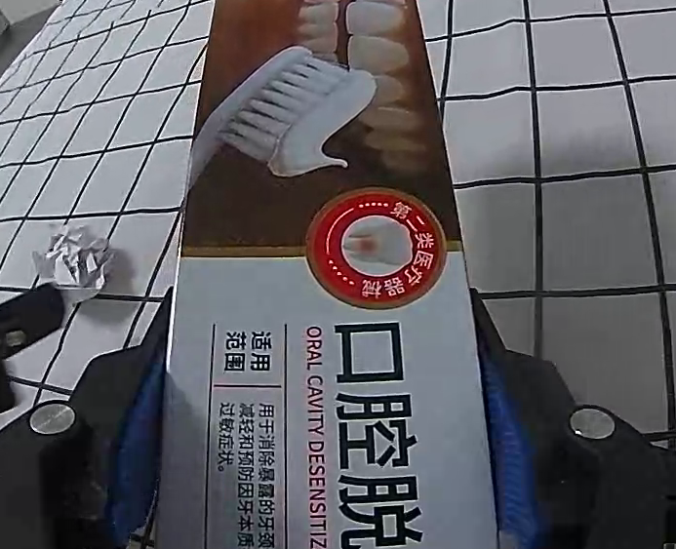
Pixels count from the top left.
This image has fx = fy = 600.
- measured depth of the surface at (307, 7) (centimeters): 13.2
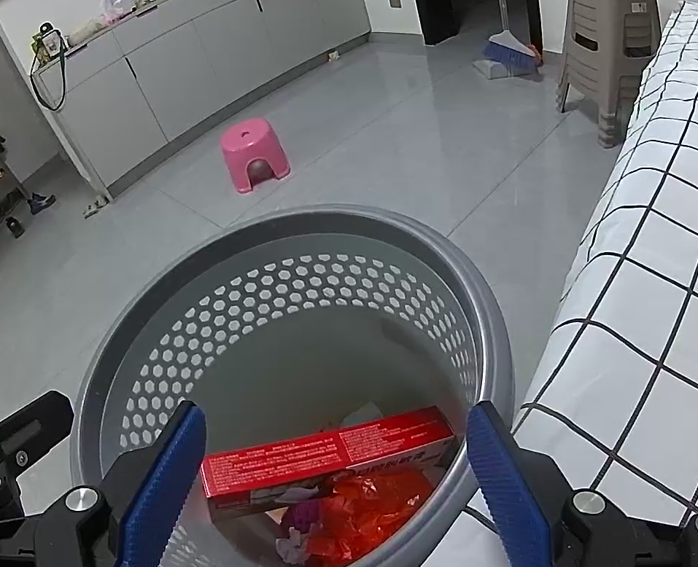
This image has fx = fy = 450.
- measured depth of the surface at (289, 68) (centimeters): 249.7
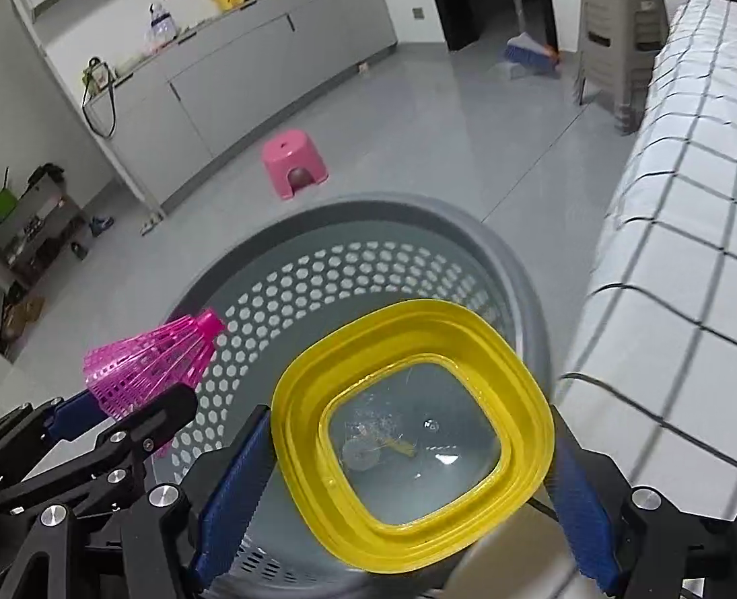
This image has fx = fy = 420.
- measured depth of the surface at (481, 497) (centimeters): 9.6
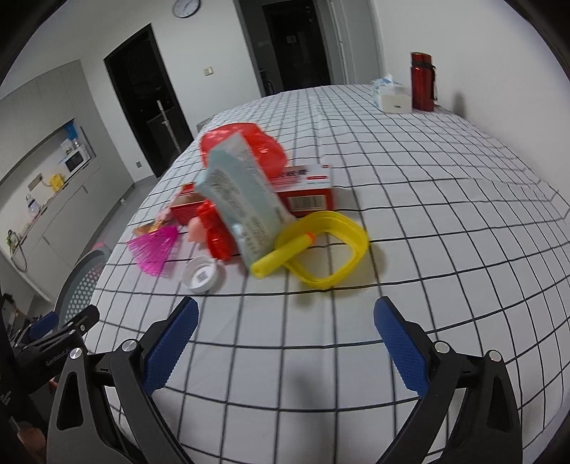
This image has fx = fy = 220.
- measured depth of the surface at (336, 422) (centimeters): 10.2
